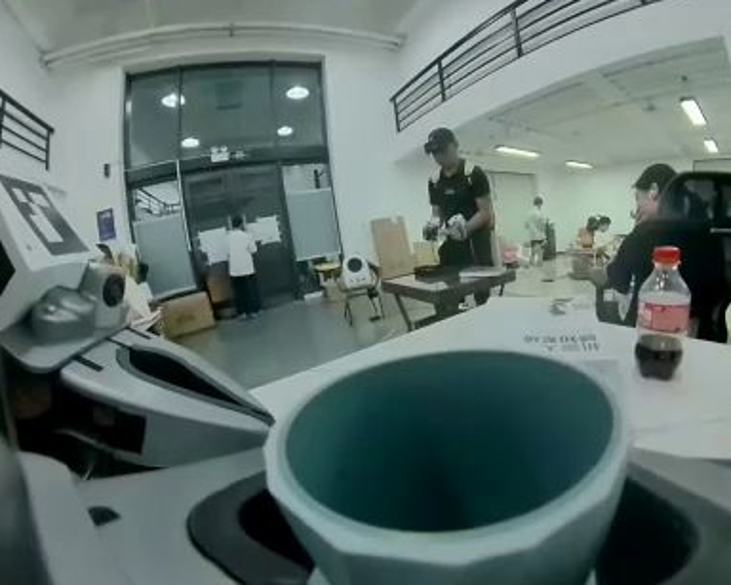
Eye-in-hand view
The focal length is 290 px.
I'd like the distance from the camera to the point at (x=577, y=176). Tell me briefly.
Its depth is about 4.49 meters.
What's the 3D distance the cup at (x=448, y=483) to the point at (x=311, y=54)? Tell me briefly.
Roughly 6.53 meters.
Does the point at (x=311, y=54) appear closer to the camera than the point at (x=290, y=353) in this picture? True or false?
false
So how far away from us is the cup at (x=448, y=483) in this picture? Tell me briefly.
The depth is 0.09 meters.
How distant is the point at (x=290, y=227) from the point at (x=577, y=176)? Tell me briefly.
My estimate is 5.64 meters.
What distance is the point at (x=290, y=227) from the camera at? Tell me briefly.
5.32 meters.
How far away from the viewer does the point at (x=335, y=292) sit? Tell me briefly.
Around 4.94 meters.
